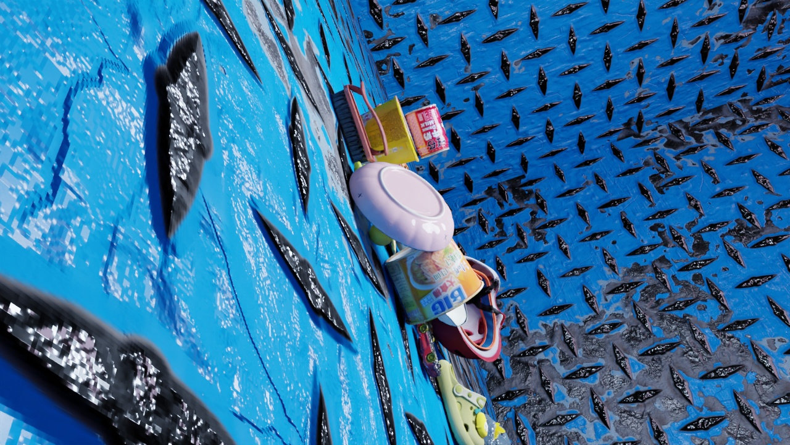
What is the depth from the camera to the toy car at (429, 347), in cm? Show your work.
Edges: (419, 324), (435, 377)
Actual span parallel to the image plane ≈ 9.8 cm
Apparent span = sqrt((435 - 419)^2 + (377 - 324)^2) = 55 px
Focal length ≈ 570 px
Distance = focal length * actual span / apparent span = 570 * 9.8 / 55 = 101.6 cm
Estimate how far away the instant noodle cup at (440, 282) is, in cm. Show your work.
Edges: (404, 311), (482, 280)
Actual span parallel to the image plane ≈ 14.3 cm
Apparent span = sqrt((482 - 404)^2 + (311 - 280)^2) = 84 px
Distance = focal length * actual span / apparent span = 570 * 14.3 / 84 = 97.0 cm
